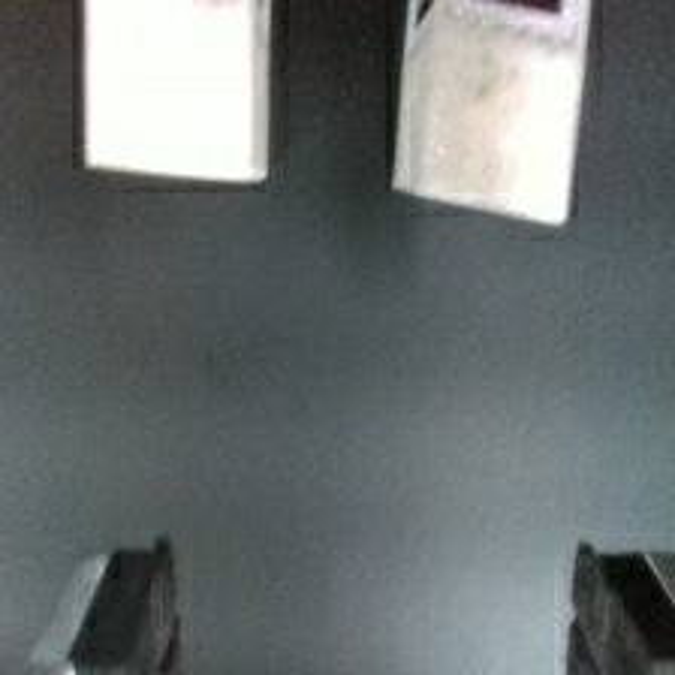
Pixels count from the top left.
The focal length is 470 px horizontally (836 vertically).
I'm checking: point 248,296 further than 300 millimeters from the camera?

no

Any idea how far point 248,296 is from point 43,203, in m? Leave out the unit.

0.052

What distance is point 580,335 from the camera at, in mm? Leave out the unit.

132

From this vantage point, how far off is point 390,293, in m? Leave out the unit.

0.127

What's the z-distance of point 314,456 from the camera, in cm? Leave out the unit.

13.0

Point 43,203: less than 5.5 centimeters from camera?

no

